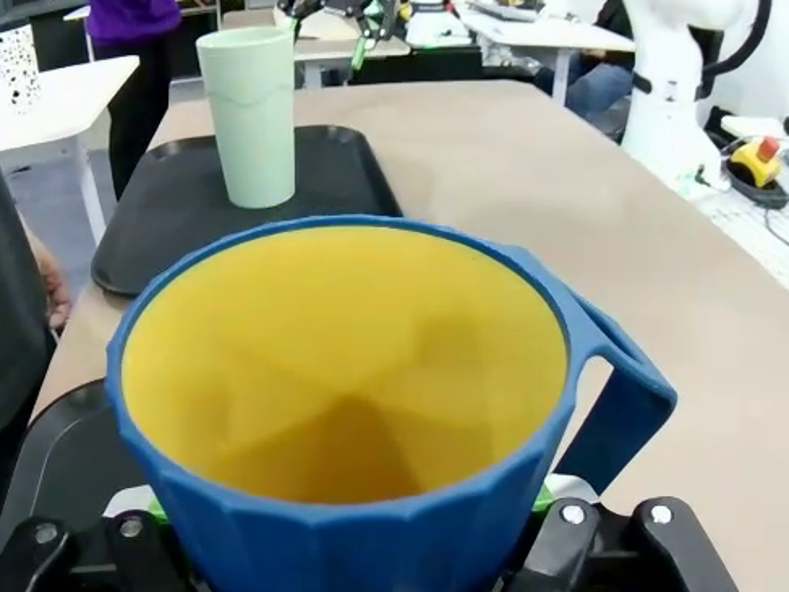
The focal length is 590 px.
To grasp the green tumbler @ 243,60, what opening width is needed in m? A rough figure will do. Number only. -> 0.07
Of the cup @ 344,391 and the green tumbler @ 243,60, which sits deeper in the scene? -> green tumbler
